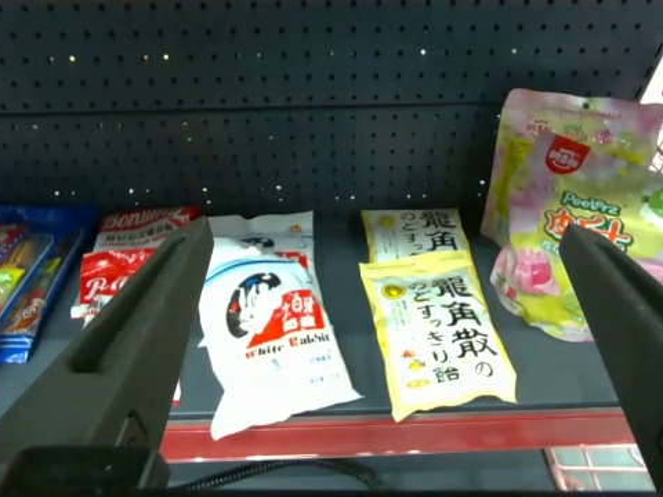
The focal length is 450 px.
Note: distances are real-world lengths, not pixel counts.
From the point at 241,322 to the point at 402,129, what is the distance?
0.28m

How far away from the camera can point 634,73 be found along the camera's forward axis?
1.591ft

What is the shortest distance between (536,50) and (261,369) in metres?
0.43

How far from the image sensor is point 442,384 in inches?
16.56

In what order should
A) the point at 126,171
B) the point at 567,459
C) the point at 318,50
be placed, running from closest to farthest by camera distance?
the point at 318,50 < the point at 126,171 < the point at 567,459

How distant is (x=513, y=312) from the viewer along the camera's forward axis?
1.657 ft

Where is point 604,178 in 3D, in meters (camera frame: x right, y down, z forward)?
(0.253, -0.065, 0.411)

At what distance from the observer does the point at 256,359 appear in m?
0.42

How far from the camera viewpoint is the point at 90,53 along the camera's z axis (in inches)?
18.77

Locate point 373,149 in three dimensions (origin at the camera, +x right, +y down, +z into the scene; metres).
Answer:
(0.051, -0.118, 0.551)

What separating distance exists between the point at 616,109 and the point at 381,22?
26.2cm

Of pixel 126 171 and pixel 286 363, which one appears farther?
pixel 126 171

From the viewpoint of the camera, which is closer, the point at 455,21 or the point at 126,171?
the point at 455,21

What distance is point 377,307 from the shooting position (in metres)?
0.49

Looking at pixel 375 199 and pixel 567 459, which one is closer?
pixel 375 199

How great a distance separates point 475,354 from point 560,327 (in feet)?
0.35

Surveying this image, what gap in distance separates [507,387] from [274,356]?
0.22 m

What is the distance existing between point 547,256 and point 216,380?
13.75 inches

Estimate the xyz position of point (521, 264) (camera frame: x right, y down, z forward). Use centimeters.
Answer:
(19.9, 1.7, 47.0)

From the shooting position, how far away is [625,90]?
19.64 inches

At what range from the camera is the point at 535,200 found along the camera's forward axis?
438 mm

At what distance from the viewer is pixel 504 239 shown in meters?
0.56

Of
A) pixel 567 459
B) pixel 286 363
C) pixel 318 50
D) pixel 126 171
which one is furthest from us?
pixel 567 459
